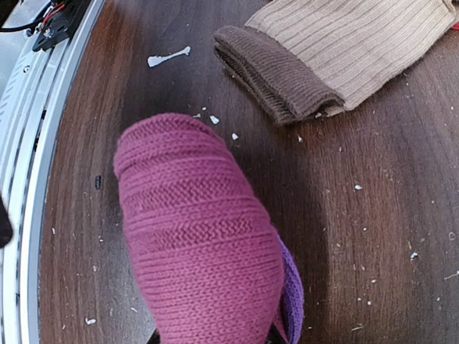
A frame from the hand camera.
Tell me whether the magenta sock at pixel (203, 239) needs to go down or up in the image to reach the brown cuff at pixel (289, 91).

up

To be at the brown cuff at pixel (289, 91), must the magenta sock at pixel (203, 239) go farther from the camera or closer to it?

farther

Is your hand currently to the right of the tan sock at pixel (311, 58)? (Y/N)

N.

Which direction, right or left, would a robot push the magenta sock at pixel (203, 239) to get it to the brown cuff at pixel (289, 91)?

right

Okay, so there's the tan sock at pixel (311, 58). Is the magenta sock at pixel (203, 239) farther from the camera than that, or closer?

closer

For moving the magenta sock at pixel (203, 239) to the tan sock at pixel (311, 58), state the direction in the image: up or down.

up

